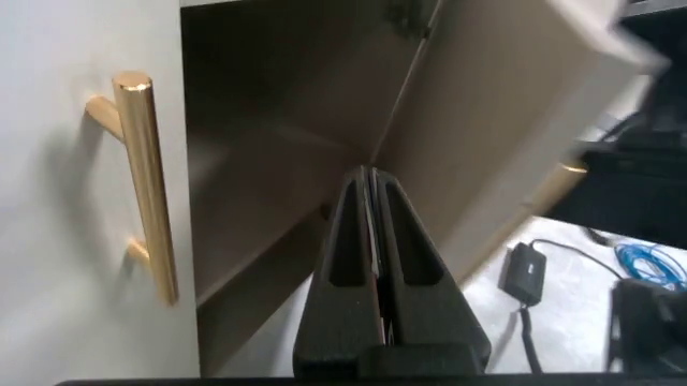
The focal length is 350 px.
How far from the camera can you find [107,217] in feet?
0.586

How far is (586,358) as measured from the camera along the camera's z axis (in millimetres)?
861

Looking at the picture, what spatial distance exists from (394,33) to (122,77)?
16.37 inches

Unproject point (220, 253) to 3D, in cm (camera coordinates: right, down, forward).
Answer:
(-14.0, 6.4, 40.2)

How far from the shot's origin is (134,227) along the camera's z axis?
0.658 ft

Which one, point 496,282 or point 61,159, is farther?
point 496,282

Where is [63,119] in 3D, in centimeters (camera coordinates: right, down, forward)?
(-10.4, -2.9, 13.0)

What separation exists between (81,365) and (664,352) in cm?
58.5

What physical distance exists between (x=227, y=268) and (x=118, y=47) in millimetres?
299

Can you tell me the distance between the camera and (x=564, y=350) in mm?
862

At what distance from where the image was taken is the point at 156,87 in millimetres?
156

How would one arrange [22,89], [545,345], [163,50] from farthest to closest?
[545,345], [163,50], [22,89]

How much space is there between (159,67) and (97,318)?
0.169 meters

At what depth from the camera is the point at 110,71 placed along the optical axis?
13.4 centimetres

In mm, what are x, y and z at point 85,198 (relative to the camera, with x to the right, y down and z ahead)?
(-119, 0, 160)

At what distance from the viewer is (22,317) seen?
17.0 centimetres

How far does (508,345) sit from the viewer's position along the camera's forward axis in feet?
2.751

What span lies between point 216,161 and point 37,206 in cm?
35.9

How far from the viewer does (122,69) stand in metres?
0.138

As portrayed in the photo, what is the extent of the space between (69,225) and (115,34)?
0.092m

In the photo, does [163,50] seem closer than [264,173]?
Yes

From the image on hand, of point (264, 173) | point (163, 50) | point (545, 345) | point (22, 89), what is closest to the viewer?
point (22, 89)

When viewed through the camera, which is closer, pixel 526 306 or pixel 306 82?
pixel 306 82
